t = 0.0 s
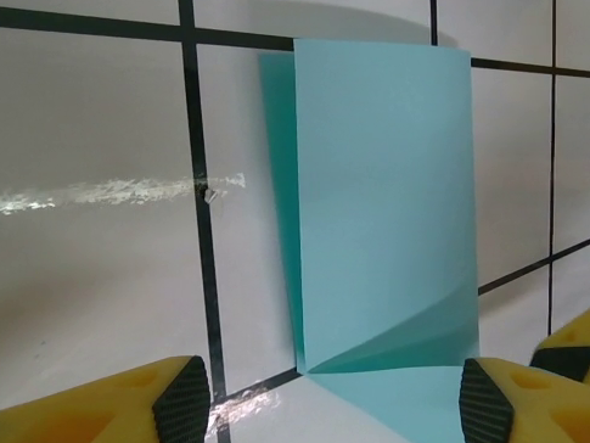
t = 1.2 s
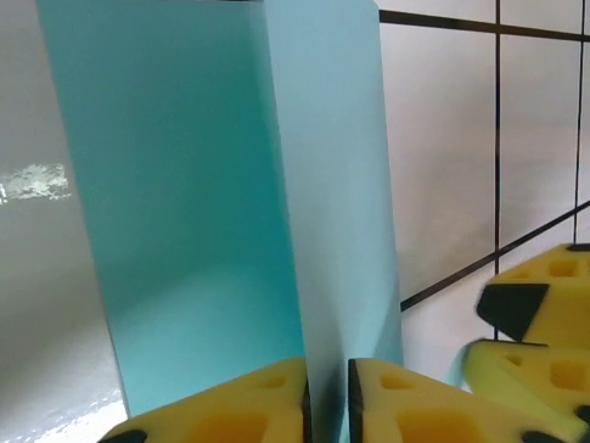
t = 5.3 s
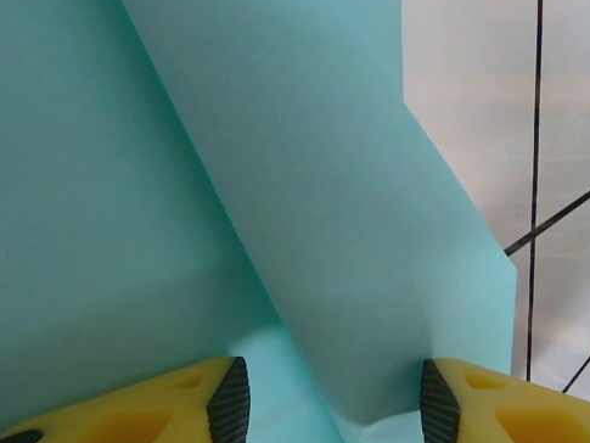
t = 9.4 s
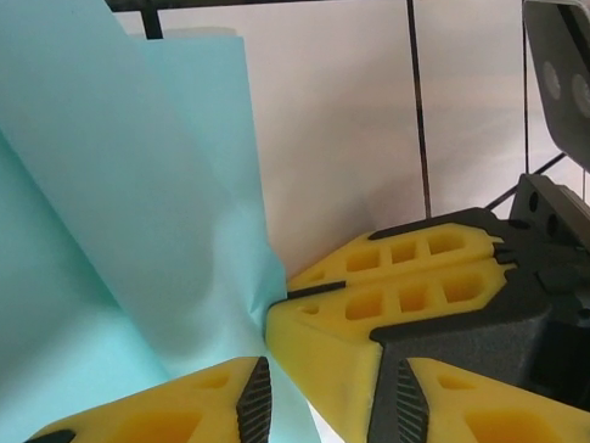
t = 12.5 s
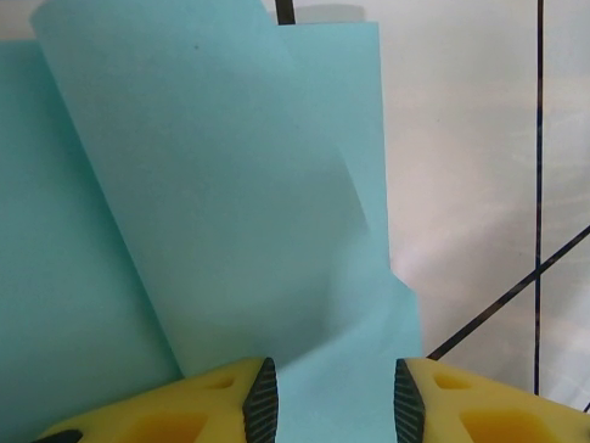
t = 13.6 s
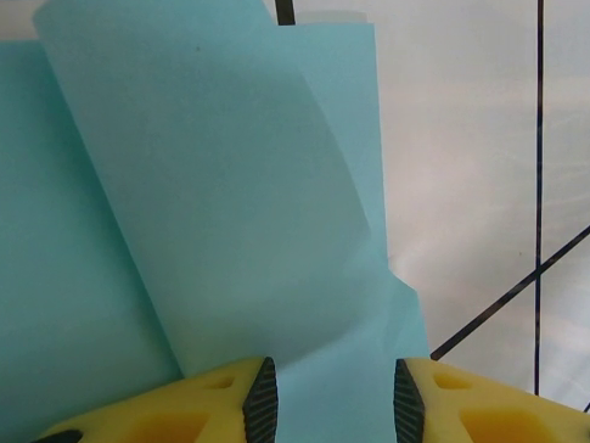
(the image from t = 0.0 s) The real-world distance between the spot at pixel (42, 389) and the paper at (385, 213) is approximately 4.3 inches.
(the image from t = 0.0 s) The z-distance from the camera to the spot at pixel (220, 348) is 5.4 inches.
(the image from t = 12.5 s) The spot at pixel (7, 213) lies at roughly 2.6 inches from the camera.
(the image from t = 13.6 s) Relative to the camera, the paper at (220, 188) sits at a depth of 3.2 inches.
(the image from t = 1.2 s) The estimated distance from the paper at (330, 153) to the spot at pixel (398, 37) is 2.5 inches.
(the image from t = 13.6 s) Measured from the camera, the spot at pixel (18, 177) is 2.6 inches away.
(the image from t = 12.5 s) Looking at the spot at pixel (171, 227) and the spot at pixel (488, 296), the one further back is the spot at pixel (488, 296).
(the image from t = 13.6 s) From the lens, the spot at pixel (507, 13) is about 5.1 inches away.
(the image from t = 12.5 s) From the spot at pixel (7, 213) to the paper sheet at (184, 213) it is 0.9 inches.
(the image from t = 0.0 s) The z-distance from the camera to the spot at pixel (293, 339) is 6.0 inches.
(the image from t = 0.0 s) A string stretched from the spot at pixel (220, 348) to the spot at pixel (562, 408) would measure 3.6 inches.
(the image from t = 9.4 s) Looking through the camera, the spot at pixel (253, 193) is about 5.1 inches away.
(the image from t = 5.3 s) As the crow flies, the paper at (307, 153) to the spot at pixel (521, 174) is 4.4 inches.
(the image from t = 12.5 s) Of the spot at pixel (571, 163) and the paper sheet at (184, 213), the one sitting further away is the spot at pixel (571, 163).
